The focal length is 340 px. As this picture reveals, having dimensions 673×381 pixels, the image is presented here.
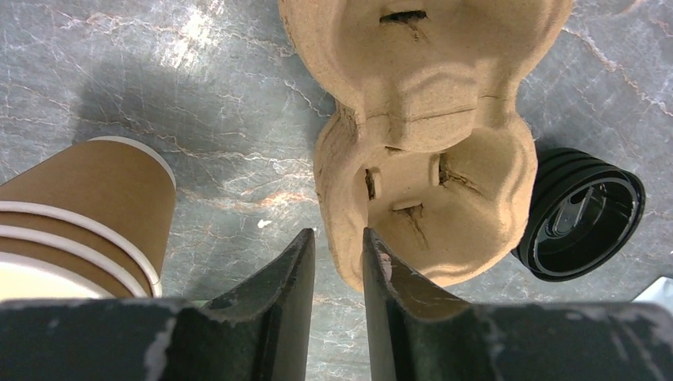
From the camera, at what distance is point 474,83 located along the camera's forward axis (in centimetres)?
13.6

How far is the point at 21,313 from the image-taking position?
0.033m

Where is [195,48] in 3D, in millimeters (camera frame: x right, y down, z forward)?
(-79, -77, 183)

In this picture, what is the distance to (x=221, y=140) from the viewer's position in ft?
0.698

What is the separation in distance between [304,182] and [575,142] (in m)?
0.208

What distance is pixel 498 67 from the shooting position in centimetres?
13.6

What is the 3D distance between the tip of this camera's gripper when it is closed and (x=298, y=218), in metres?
0.110

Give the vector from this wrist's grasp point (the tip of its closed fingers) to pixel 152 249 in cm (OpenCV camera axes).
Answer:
(-8.4, 0.8, 0.5)

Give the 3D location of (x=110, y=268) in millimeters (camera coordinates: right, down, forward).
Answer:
(-83, 28, 123)

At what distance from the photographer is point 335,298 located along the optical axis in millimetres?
309

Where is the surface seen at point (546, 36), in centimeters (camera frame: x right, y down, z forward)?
(7.8, -5.9, 13.0)

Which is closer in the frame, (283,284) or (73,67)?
(283,284)

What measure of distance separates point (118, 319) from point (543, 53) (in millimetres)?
158

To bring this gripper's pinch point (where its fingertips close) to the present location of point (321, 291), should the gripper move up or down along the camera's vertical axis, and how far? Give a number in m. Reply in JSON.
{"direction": "down", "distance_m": 0.069}

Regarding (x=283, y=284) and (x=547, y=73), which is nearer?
(x=283, y=284)

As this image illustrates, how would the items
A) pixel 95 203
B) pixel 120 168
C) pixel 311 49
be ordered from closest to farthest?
1. pixel 311 49
2. pixel 95 203
3. pixel 120 168

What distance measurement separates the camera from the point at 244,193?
23.6 centimetres

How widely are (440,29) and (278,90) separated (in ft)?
0.319

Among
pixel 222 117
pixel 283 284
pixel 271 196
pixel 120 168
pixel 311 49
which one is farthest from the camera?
pixel 271 196

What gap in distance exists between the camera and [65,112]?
189mm

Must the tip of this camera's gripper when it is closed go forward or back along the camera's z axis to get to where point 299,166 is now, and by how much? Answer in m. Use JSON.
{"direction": "forward", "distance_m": 0.082}

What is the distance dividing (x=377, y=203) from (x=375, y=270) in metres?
0.097

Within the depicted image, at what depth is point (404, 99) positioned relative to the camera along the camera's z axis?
13.2 centimetres

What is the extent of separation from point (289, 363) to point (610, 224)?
0.267m

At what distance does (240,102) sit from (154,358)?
0.189 m

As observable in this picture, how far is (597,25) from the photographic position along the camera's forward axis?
8.38 inches

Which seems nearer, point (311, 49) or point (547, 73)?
point (311, 49)
